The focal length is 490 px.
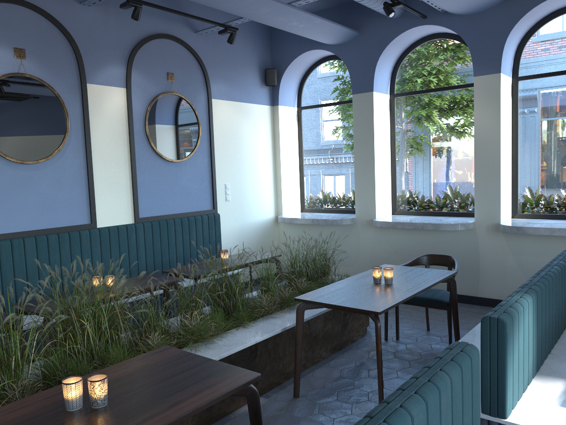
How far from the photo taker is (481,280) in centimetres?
581

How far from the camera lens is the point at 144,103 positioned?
5.73 metres

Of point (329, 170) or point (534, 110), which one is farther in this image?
point (329, 170)

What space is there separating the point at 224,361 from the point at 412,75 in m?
4.85

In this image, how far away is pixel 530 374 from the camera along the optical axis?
273 centimetres

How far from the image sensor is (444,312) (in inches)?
221

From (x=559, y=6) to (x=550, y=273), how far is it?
3.67 metres

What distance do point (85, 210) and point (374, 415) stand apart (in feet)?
14.6

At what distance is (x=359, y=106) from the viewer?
6617mm

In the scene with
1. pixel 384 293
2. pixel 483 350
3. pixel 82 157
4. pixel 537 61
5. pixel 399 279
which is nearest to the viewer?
pixel 483 350

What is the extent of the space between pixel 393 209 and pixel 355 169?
32.3 inches

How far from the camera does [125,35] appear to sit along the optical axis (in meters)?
5.51

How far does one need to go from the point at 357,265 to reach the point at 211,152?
100.0 inches

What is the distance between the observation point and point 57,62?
4.92 meters

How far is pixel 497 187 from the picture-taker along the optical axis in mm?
5604

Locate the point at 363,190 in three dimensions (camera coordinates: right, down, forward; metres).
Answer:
(1.10, -0.31, 6.69)

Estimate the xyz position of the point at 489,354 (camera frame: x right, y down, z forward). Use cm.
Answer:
(100, 69, 238)

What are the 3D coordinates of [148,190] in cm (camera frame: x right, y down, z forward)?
(-159, -26, 580)

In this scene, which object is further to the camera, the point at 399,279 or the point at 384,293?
the point at 399,279

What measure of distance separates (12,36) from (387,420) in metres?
4.79

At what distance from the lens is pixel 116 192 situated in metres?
5.47

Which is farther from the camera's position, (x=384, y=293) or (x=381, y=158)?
(x=381, y=158)

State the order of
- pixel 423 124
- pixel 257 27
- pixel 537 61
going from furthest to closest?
pixel 257 27 > pixel 423 124 > pixel 537 61
